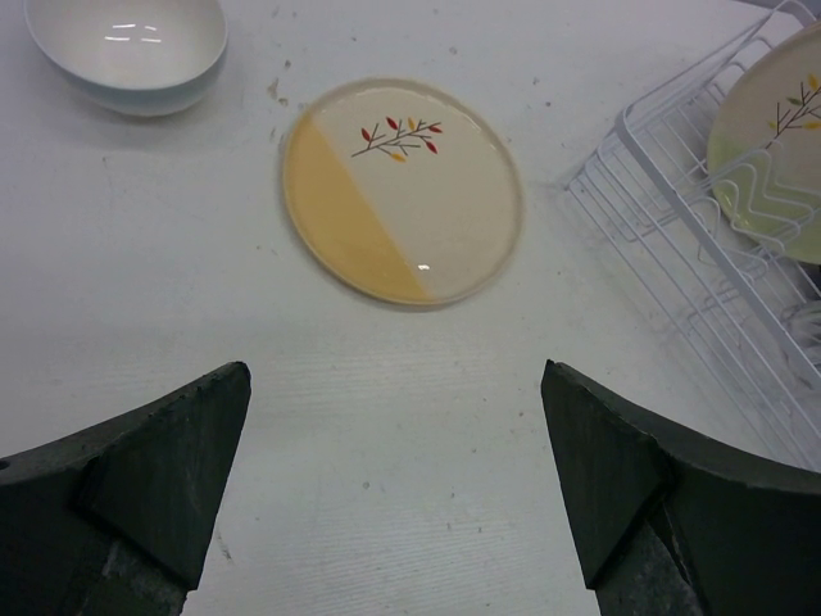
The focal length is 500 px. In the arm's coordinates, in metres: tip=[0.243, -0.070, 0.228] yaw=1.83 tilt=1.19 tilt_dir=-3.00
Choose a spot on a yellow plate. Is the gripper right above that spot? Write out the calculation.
Yellow plate: pixel (404, 193)
Going straight down, the gripper lands at: (311, 446)
Error right in the picture ≈ 0.060 m
Error up in the picture ≈ 0.203 m
Picture right, in the arm's axes = (cos(yaw), sin(yaw)) = (cos(1.83), sin(1.83)) = (-0.256, 0.967)
Picture up, in the arm's axes = (-sin(yaw), cos(yaw)) = (-0.967, -0.256)
Move = error right · picture right + error up · picture up = 0.060 · (-0.256, 0.967) + 0.203 · (-0.967, -0.256) = (-0.212, 0.006) m
New position = tip + move = (0.243, -0.070) + (-0.212, 0.006) = (0.031, -0.064) m
Length of the move = √((-0.212)² + 0.006²) = 0.212 m
Lined up (within 0.02 m)? 0.212 ≥ 0.02, so no
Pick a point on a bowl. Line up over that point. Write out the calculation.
Bowl: pixel (128, 51)
Going straight down, the gripper lands at: (311, 446)
Error right in the picture ≈ -0.160 m
Error up in the picture ≈ 0.282 m
Picture right, in the arm's axes = (cos(yaw), sin(yaw)) = (cos(1.83), sin(1.83)) = (-0.256, 0.967)
Picture up, in the arm's axes = (-sin(yaw), cos(yaw)) = (-0.967, -0.256)
Move = error right · picture right + error up · picture up = -0.160 · (-0.256, 0.967) + 0.282 · (-0.967, -0.256) = (-0.232, -0.227) m
New position = tip + move = (0.243, -0.070) + (-0.232, -0.227) = (0.011, -0.297) m
Length of the move = √((-0.232)² + (-0.227)²) = 0.325 m
Lined up before the move (within 0.02 m)? 0.325 ≥ 0.02, so no
